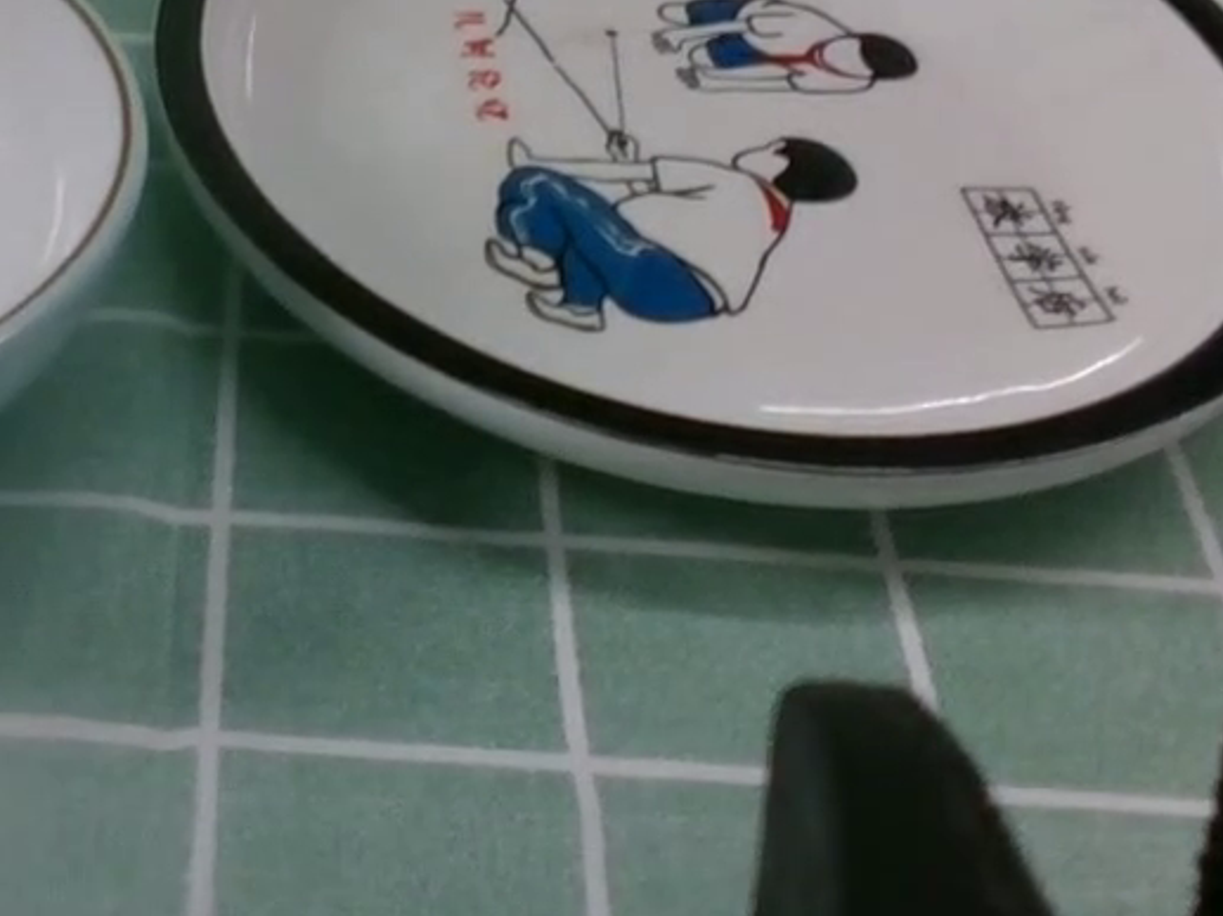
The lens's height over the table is nine inches.
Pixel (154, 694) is zero inches above the table.
